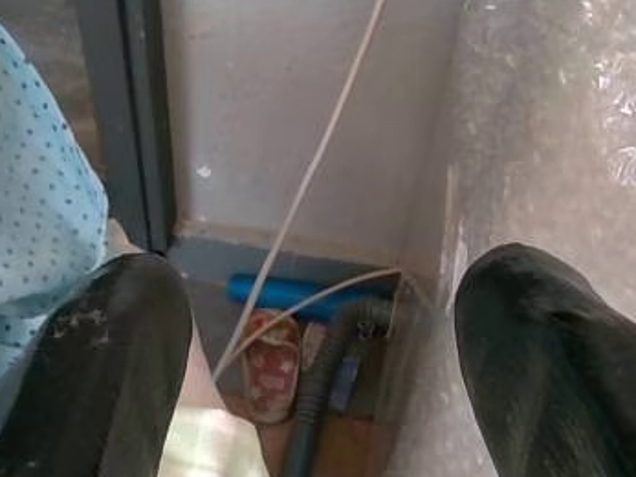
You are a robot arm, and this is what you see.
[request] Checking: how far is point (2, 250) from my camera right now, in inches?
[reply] 8.0 in.
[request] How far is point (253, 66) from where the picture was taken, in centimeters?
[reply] 80.9 cm.
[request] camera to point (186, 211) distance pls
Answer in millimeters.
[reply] 934 mm.
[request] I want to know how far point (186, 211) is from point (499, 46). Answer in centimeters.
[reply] 73.9 cm.
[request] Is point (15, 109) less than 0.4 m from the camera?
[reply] Yes.
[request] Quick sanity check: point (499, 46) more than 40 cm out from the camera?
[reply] No.
